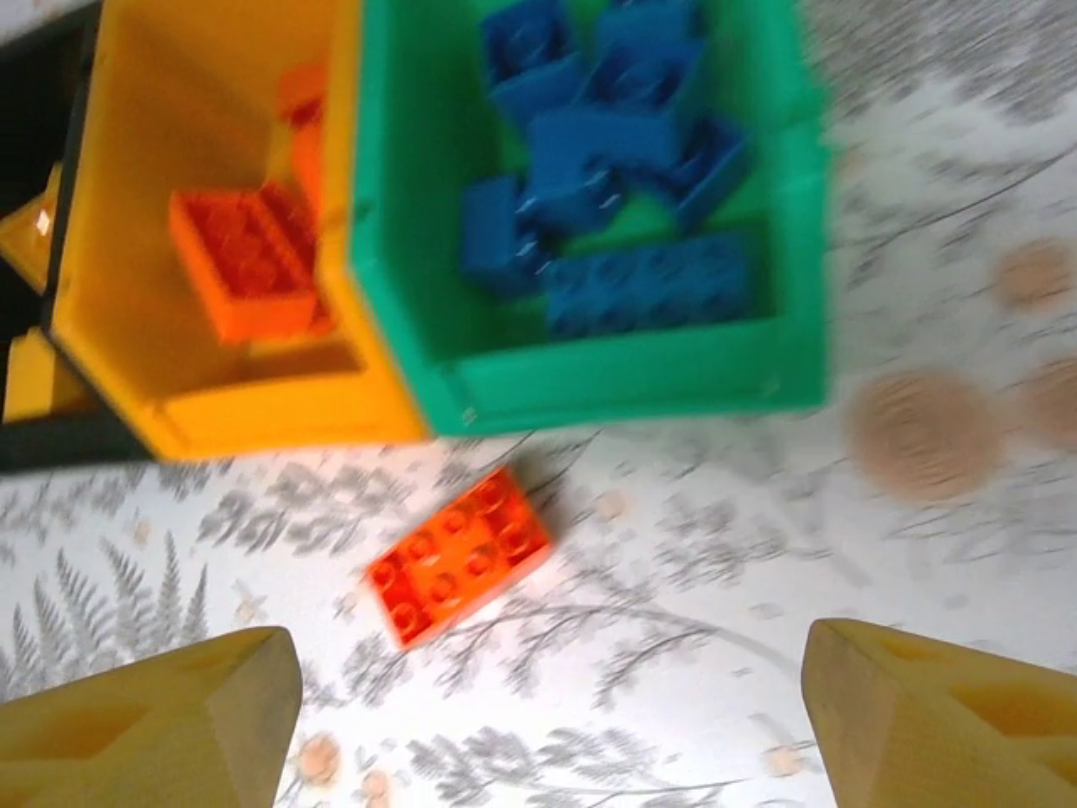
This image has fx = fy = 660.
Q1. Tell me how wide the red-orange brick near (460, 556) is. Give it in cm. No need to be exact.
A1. It's about 3 cm across.

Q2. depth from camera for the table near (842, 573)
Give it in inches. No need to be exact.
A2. I'd estimate 8 in.

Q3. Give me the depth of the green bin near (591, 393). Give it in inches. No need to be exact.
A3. Roughly 7 in from the viewpoint.

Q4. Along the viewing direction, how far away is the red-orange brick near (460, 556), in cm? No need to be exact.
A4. Roughly 22 cm from the viewpoint.

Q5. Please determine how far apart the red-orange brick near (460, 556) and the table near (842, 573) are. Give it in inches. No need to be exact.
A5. The distance is about 5 in.

